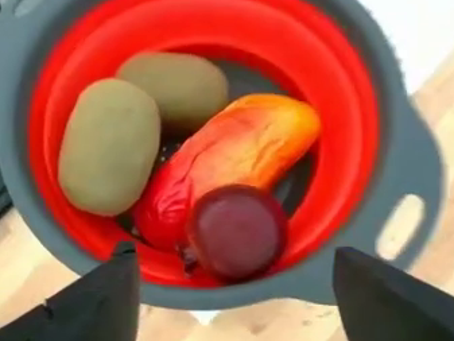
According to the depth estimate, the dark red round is 7 inches from the camera.
